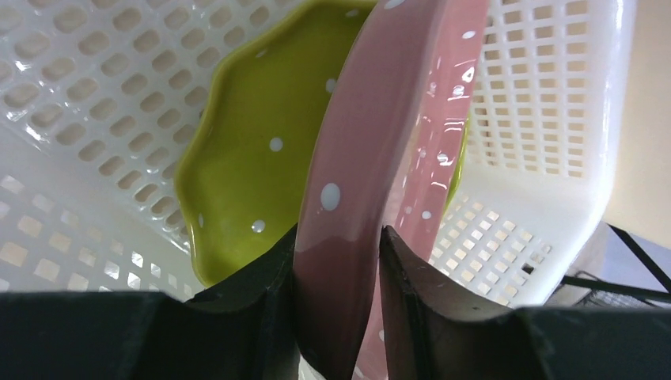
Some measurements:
Pushing the pink plate at (395, 119) to the basket at (108, 61) moves it, in depth from the camera, farther
Since the basket at (108, 61) won't move, the pink plate at (395, 119) must go to the left in the image to meet it.
Looking at the image, the pink plate at (395, 119) is positioned relative to the basket at (108, 61) in this vertical direction: down.
